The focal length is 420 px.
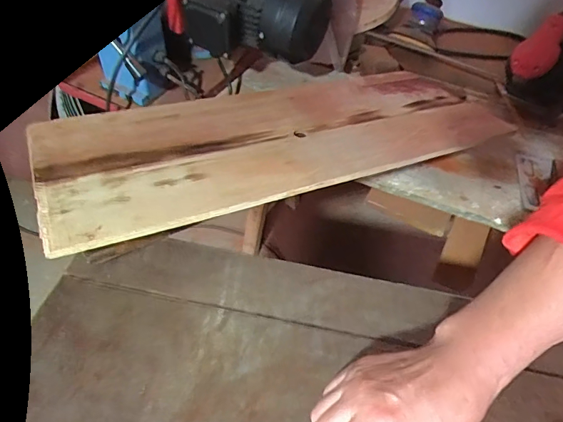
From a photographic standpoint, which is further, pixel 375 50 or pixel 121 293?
pixel 375 50

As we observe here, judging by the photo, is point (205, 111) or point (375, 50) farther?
point (375, 50)

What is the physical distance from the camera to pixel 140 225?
0.397 metres

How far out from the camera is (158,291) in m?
0.422

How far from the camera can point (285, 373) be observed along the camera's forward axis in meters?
0.374

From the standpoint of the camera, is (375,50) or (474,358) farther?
(375,50)

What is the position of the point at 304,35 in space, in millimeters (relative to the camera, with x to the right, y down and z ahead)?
(40, -305, 727)

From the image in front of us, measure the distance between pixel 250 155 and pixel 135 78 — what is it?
0.966 feet

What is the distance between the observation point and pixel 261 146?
0.526 meters

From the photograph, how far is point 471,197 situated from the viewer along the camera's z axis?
2.142 ft

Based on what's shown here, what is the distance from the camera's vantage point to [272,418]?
1.129ft

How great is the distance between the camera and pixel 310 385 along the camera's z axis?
36.3cm

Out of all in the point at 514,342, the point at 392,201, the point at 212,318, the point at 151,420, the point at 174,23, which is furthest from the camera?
the point at 392,201

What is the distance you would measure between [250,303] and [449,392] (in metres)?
0.200

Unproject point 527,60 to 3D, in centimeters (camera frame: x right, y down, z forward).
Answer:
(44.3, -27.1, 75.3)

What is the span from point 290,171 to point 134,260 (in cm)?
19.7

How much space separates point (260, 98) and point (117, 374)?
0.440 meters

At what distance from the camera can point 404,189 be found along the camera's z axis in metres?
0.660

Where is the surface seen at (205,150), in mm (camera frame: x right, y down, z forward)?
(-92, -73, 508)

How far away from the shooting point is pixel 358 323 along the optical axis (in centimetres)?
41.0

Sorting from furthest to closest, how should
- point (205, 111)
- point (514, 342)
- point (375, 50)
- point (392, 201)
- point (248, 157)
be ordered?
1. point (375, 50)
2. point (392, 201)
3. point (205, 111)
4. point (248, 157)
5. point (514, 342)

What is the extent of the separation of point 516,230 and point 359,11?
0.778m

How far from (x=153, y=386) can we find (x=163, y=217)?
0.151 meters
